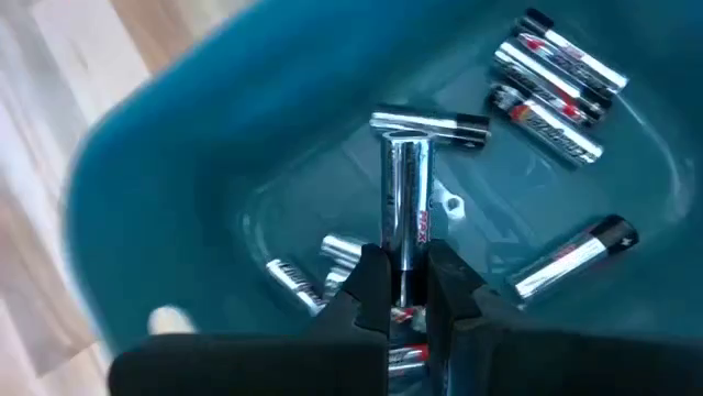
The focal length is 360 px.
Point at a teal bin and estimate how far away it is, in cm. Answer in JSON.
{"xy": [227, 168], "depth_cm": 14.3}
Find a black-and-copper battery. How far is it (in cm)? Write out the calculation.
Pixel: (545, 43)
Edge pixels: (520, 19), (616, 93)
Apparent size = √((616 - 520)² + (93 - 19)²) = 121 px
Actual size ≈ 4.8 cm
Distance from the camera = focal length · actual size / apparent size = 360 · 4.8 / 121 = 14.3 cm
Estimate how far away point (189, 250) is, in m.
0.129
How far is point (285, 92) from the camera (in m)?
0.128
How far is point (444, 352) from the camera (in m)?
0.067
